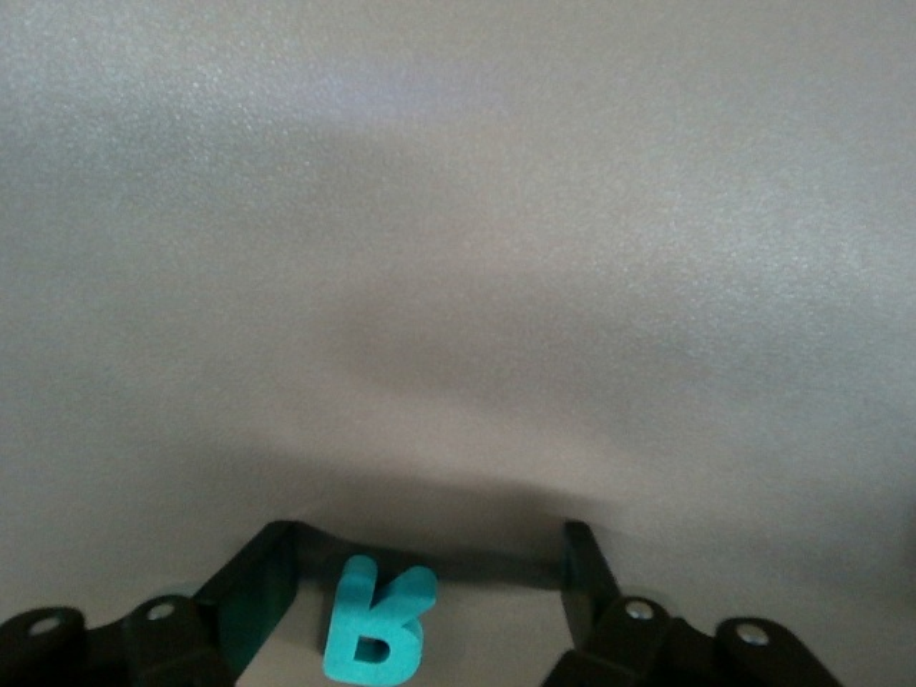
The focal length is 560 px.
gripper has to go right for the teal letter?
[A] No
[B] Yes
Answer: [A]
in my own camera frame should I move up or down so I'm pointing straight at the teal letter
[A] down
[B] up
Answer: [A]
